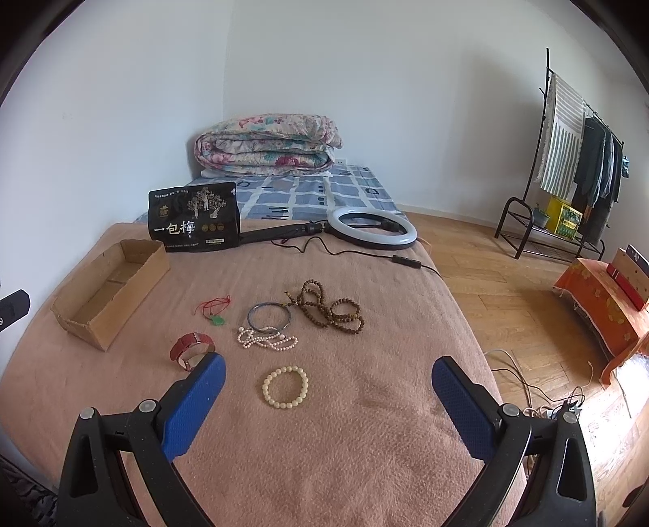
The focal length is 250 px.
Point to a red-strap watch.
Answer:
(191, 349)

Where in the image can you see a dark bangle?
(269, 317)

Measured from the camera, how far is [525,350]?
74.3cm

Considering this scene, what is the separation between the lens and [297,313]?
0.402 metres

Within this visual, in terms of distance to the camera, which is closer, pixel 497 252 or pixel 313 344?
pixel 313 344

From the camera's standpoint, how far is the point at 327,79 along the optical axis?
1.220 metres

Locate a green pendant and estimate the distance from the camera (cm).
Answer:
(215, 310), 38.8 cm

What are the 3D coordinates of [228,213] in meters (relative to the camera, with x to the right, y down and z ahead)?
(-0.223, -0.155, 0.524)

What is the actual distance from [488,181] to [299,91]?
1.578 meters

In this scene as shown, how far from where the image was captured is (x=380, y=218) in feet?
2.510

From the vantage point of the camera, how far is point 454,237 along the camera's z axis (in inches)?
60.15

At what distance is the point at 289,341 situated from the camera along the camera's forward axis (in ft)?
1.161

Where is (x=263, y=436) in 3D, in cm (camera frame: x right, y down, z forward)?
(-7.1, 17.6, 23.7)

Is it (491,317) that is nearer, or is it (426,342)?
(426,342)

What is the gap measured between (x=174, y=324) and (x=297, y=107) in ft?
5.105

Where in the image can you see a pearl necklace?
(265, 340)

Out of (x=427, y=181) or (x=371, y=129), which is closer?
(x=371, y=129)

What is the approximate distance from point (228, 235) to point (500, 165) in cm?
206.0

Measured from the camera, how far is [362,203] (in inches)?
36.23

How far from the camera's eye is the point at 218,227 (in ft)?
1.728

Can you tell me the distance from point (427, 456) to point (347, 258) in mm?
425

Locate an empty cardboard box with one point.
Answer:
(110, 290)

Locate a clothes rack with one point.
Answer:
(543, 116)
